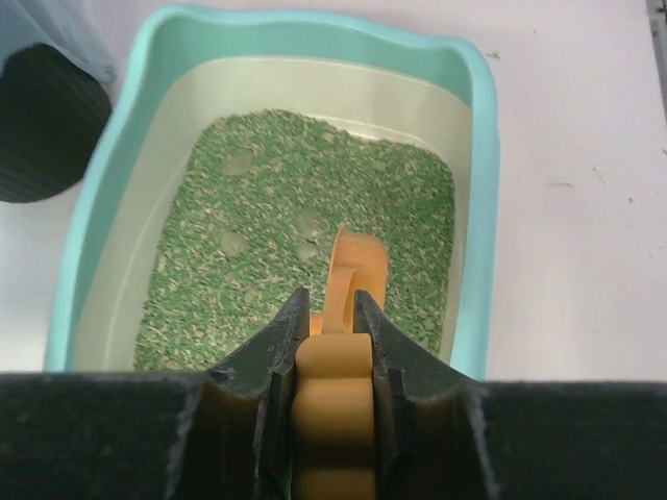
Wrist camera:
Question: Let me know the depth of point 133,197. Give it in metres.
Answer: 0.368 metres

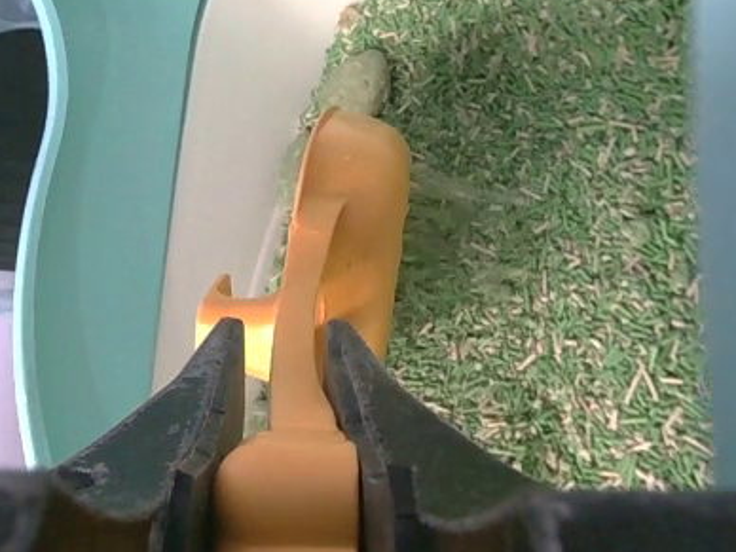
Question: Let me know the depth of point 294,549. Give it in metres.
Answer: 0.080 metres

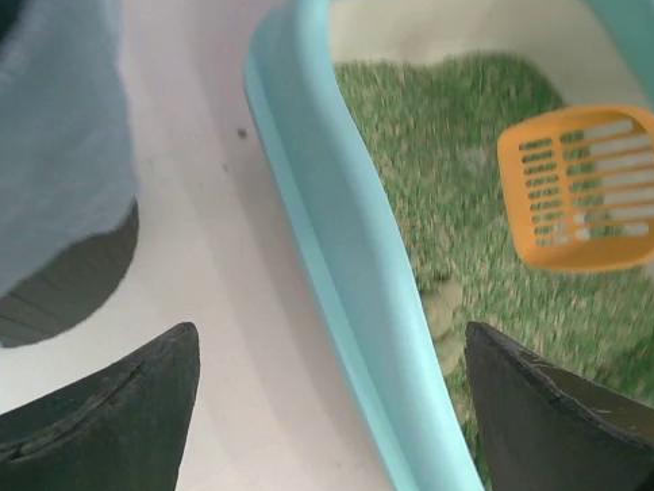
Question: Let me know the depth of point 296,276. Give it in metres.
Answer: 0.426 metres

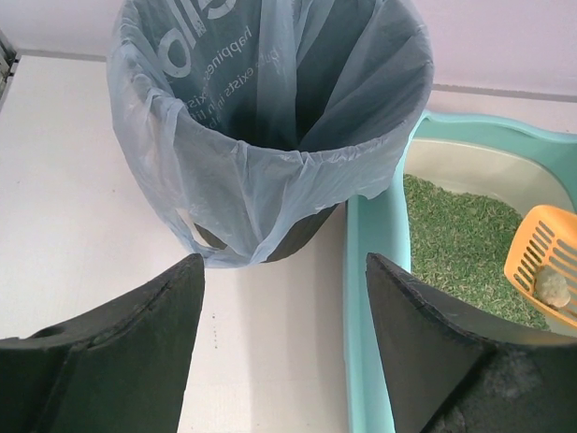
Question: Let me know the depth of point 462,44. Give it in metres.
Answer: 0.627 metres

